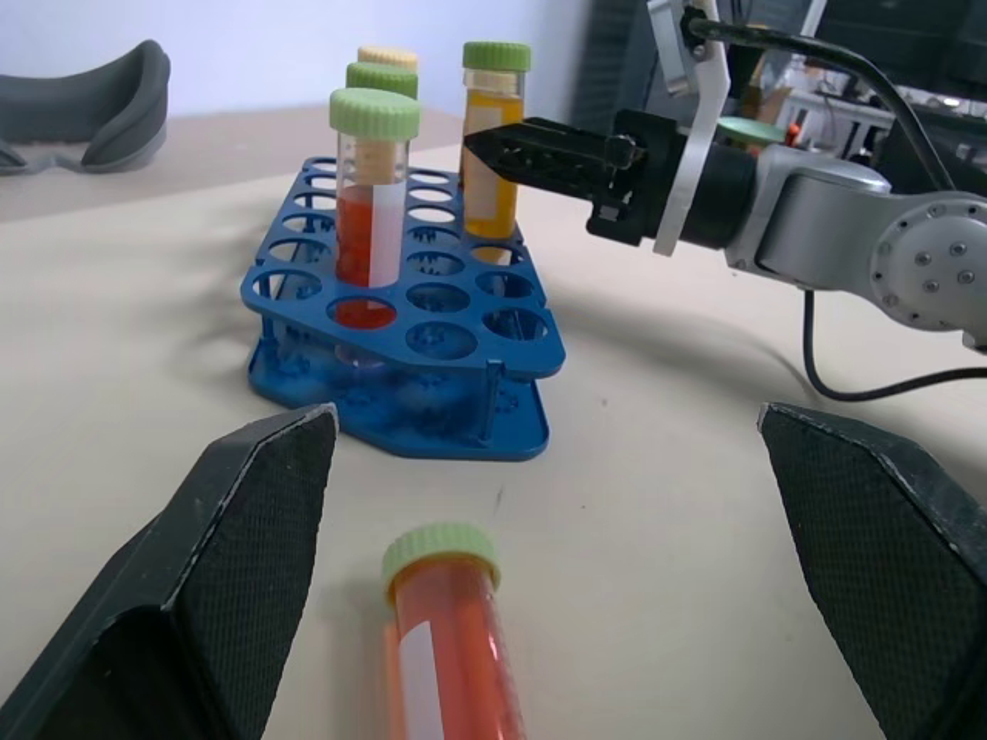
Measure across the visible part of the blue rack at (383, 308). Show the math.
Physical size ≈ 13.1 cm
Endpoints: (240, 291), (556, 329)
Size in pixels = sqrt((556 - 240)^2 + (329 - 291)^2) = 318 px
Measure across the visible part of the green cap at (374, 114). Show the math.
Physical size ≈ 3.3 cm
Endpoints: (330, 110), (418, 118)
Size in pixels = sqrt((418 - 330)^2 + (118 - 110)^2) = 88 px
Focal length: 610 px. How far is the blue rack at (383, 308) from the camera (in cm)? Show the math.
Depth = focal length * physical size / size in pixels = 610 * 13.1 / 318 = 25.1 cm
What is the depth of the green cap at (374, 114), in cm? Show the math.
Depth = focal length * physical size / size in pixels = 610 * 3.3 / 88 = 22.9 cm
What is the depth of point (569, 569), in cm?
20.5
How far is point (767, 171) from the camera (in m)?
0.279
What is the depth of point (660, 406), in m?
0.294
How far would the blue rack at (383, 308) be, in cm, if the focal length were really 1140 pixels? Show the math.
Depth = focal length * physical size / size in pixels = 1140 * 13.1 / 318 = 47.0 cm
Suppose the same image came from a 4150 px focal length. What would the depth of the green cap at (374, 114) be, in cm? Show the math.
Depth = focal length * physical size / size in pixels = 4150 * 3.3 / 88 = 155.6 cm
